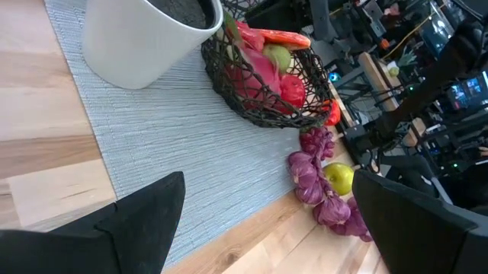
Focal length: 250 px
[request] Looking down the gripper's axis, how far ahead of the tips is the plant pot at pixel x=138, y=41?
[reply] The plant pot at pixel x=138, y=41 is 6.3 inches ahead.
[request] What is the lateral distance, with direction, from the gripper tips to the lime-green fruit at pixel x=277, y=52?
[reply] Maybe 2.0 inches right.
[request] For pointing straight at the plant pot at pixel x=138, y=41, is the needed shift up or down in the camera frame?
[reply] Head up to aim at the plant pot at pixel x=138, y=41.
[request] How far should the fingers shift up or down, in the wrist frame, to be in line with the lime-green fruit at pixel x=277, y=52?
[reply] Go 2.0 inches up.
[request] How much reach is still needed along the approach axis to get level with the lime-green fruit at pixel x=277, y=52?
[reply] The lime-green fruit at pixel x=277, y=52: 17.2 inches.
[request] left shift needed to align gripper with the plant pot at pixel x=138, y=41?
[reply] Yep.
